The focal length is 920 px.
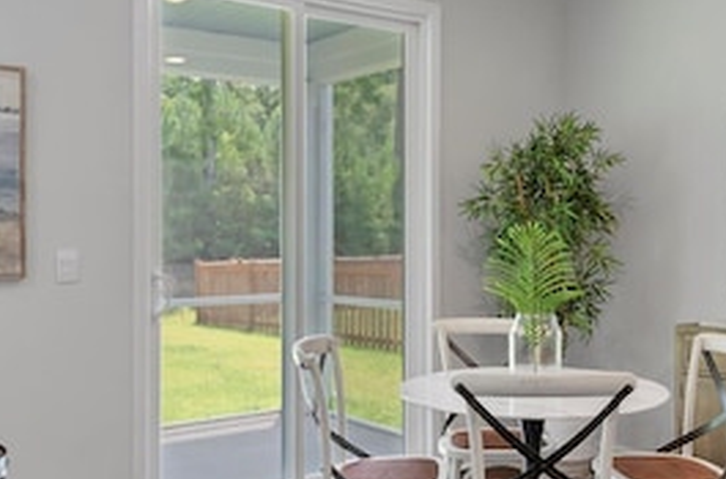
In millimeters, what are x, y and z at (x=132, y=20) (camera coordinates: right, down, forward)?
(-909, -884, 3878)

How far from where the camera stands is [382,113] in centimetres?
470

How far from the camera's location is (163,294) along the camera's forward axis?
4.00 m

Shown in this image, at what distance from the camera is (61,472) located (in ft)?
12.3

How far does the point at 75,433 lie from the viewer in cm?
377

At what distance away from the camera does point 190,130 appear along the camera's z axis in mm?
4120

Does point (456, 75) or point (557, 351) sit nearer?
point (557, 351)

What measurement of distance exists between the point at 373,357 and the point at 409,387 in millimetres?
1546

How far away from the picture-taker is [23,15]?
12.0 ft

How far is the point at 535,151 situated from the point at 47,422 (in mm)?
2522

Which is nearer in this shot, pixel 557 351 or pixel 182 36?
pixel 557 351

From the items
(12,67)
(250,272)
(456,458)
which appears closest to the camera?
(456,458)

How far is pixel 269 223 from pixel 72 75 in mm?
1063

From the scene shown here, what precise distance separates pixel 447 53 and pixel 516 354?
1960 millimetres

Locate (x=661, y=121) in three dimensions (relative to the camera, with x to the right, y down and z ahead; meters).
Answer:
(1.55, -0.61, 4.62)

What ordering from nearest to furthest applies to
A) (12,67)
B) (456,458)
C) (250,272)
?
(456,458) → (12,67) → (250,272)

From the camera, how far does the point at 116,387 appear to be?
3.86m

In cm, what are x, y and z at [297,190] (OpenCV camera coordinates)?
(-29, -23, 436)

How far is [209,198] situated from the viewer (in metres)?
4.17

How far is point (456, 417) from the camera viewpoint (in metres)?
3.29

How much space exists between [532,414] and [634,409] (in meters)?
0.34

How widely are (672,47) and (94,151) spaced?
2.80m

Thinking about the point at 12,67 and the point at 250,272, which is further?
the point at 250,272
